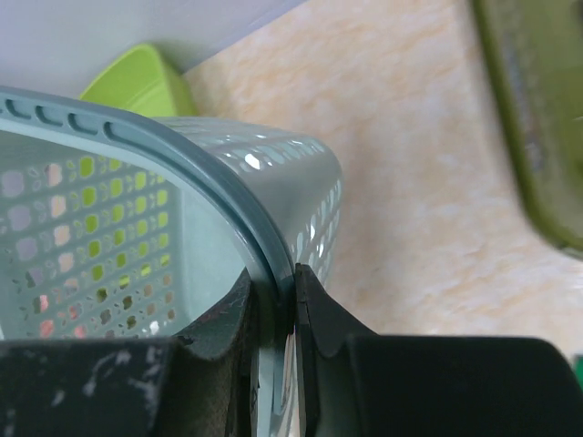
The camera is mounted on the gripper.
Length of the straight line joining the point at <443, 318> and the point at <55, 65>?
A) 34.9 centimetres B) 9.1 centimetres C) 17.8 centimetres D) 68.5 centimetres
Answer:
D)
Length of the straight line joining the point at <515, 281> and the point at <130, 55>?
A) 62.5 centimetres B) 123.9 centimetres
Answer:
A)
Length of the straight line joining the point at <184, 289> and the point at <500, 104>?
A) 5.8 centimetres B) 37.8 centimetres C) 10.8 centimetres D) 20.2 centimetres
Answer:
B)
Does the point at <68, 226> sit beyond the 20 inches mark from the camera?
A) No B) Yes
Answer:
A)
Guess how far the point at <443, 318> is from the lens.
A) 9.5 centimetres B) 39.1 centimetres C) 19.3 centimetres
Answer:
B)
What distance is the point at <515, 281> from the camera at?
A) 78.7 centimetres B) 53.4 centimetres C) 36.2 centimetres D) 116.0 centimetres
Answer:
C)
